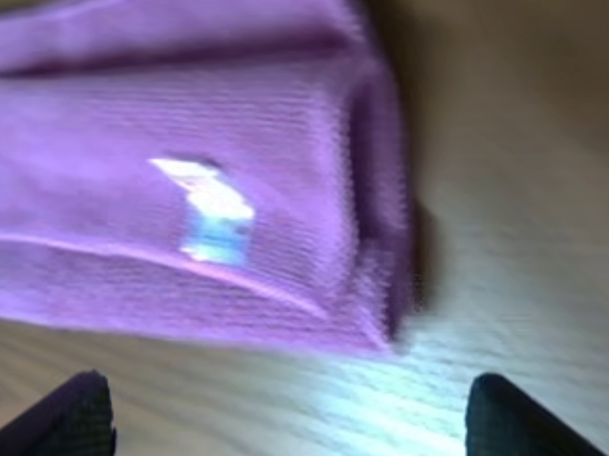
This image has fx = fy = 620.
[request] Determine the axial distance between the fingertips and the cloth at x=207, y=65.
(A) 113 millimetres
(B) 244 millimetres
(C) 1129 millimetres
(D) 525 millimetres
[reply] (A)
[request] To point the jaws dead-on at the cloth at x=207, y=65, how much should they move horizontally and vertically in the end effector's frame?
(A) right by 24 millimetres, up by 29 millimetres
(B) right by 24 millimetres, down by 29 millimetres
(C) left by 24 millimetres, down by 29 millimetres
(D) left by 24 millimetres, up by 29 millimetres
[reply] (D)
